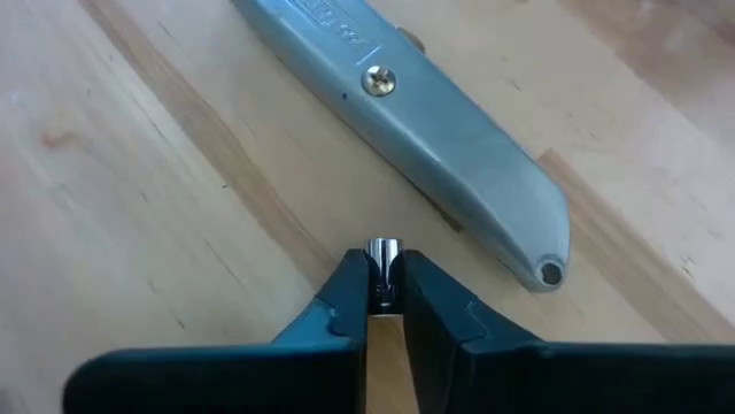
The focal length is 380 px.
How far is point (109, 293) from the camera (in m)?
0.107
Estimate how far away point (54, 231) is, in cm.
11.0
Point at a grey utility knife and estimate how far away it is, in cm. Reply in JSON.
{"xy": [350, 56], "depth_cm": 10.5}
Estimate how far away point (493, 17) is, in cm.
13.1
